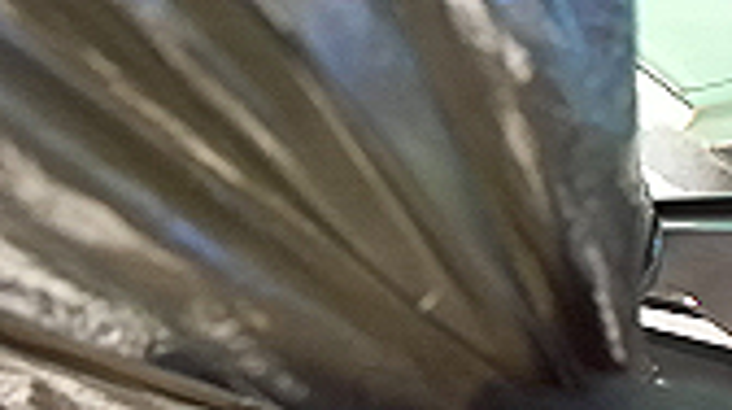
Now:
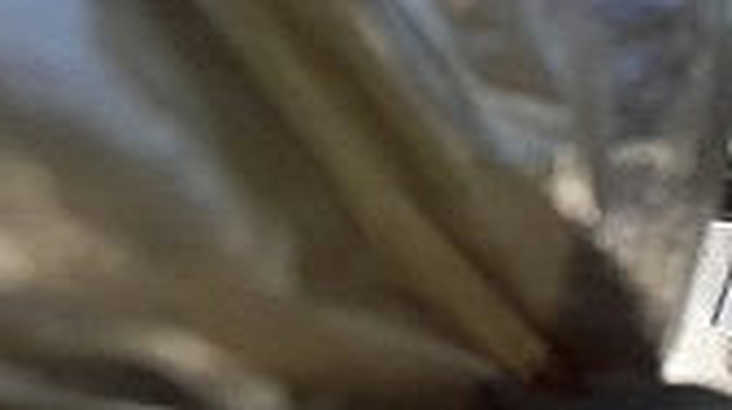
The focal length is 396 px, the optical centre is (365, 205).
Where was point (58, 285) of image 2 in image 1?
out of view
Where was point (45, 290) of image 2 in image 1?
out of view
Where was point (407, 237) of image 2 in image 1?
out of view
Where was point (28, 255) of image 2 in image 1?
out of view
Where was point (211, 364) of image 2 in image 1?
out of view
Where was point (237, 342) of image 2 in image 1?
out of view
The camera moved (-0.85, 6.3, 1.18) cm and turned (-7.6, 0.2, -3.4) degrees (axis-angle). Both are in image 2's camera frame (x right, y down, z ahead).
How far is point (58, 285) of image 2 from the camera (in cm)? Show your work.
In image 1: out of view, so can't triangulate
Depth ~ 8.5 cm
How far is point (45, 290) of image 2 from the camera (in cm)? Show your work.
In image 1: out of view, so can't triangulate
Depth ~ 8.4 cm
